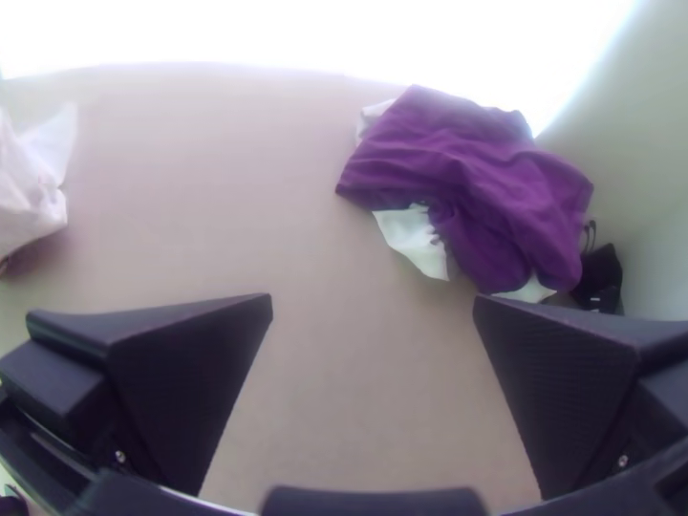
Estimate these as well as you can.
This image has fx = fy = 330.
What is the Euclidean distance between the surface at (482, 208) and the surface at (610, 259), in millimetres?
Roughly 1509 millimetres in a straight line.

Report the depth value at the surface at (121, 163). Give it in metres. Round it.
Depth: 0.35 metres.

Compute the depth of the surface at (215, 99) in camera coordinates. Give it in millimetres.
It's 415 millimetres away.

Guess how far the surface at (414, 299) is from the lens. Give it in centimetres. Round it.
I'd say 33 centimetres.

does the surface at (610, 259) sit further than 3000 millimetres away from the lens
No

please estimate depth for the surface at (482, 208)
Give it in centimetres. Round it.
29 centimetres or so.

